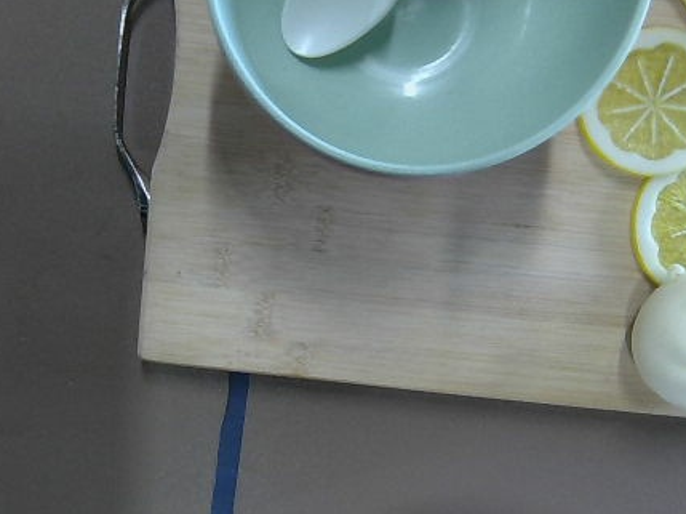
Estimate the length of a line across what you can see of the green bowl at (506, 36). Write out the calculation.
True span ≈ 12.2 cm
Edges: (227, 57), (624, 57)
Span in the image = 624 - 227 = 397 px
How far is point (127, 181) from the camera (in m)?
0.313
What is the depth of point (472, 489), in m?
0.329
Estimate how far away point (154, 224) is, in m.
0.304
